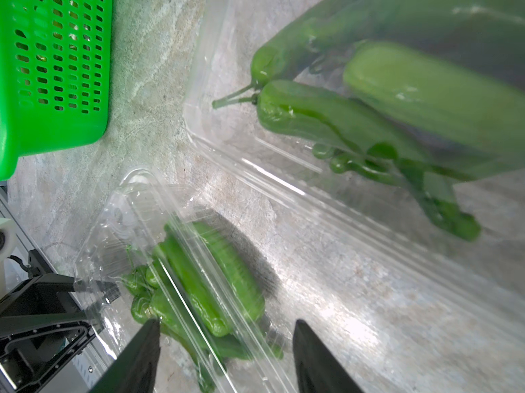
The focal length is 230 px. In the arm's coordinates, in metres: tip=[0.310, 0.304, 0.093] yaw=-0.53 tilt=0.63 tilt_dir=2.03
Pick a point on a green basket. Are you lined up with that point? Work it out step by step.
Green basket: at (15, 58)
Going straight down, the gripper lands at: (290, 263)
Gap right in the image ≈ -0.167 m
Gap up in the image ≈ 0.132 m
Image right, in the arm's axes = (cos(yaw), sin(yaw)) = (cos(-0.53), sin(-0.53)) = (0.863, -0.506)
Image up, in the arm's axes = (-sin(yaw), cos(yaw)) = (0.506, 0.863)
Move = gap right · image right + gap up · image up = -0.167 · (0.863, -0.506) + 0.132 · (0.506, 0.863) = (-0.077, 0.198) m
Goal = tip + move = (0.310, 0.304) + (-0.077, 0.198) = (0.233, 0.502) m
Length of the move = √((-0.077)² + 0.198²) = 0.212 m
Lined up (within 0.02 m)? 0.212 ≥ 0.02, so no
